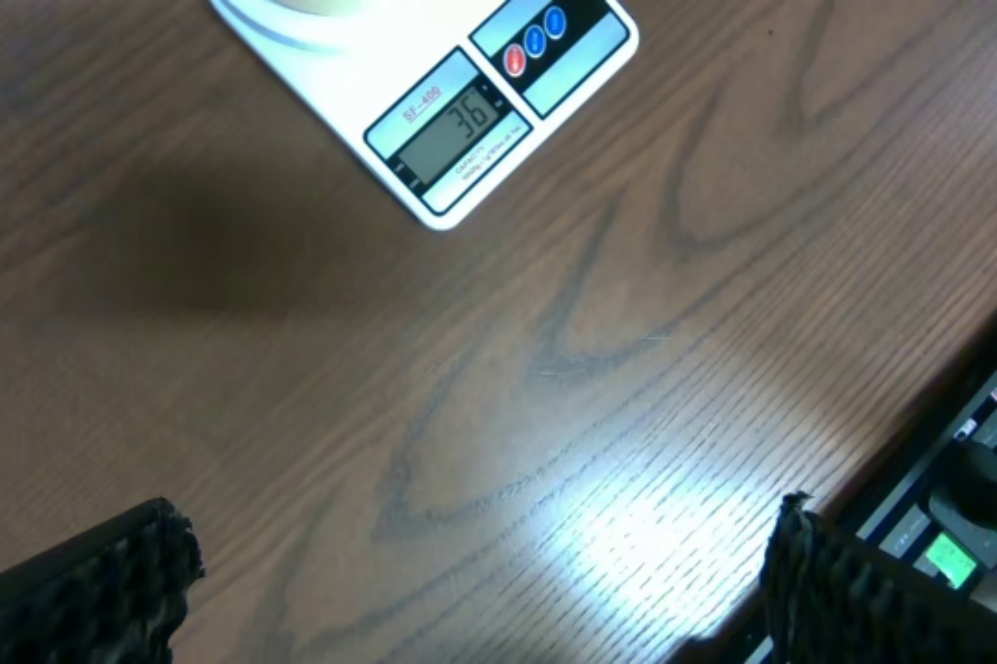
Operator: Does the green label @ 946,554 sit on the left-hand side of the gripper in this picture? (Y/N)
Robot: N
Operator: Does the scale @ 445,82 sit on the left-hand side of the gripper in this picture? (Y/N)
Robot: Y
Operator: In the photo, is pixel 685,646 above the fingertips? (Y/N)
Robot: N
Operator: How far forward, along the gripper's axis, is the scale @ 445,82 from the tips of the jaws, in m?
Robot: roughly 0.250m
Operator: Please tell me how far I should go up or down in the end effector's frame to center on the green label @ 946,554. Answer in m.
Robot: down by 0.165m
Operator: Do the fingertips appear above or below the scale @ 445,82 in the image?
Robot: below
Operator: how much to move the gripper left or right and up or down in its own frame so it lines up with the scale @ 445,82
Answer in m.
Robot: left by 0.019m, then up by 0.054m
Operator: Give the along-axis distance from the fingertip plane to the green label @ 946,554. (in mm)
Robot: roughly 155mm
